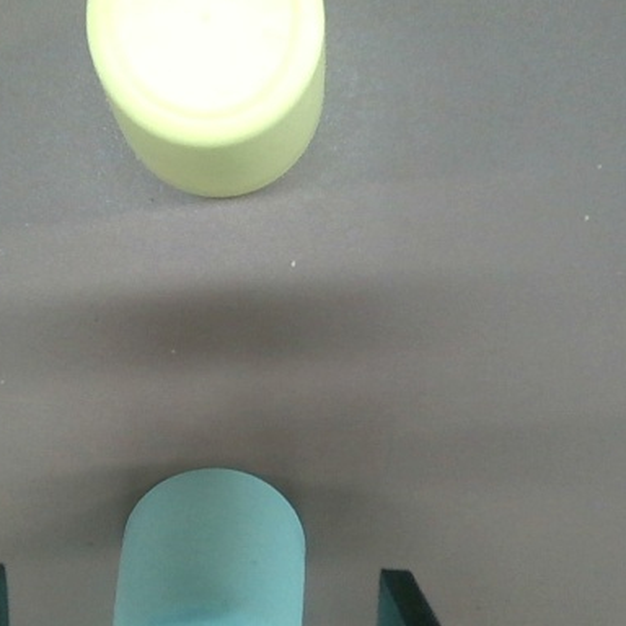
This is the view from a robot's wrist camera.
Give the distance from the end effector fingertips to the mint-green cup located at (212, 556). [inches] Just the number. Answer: 1.4
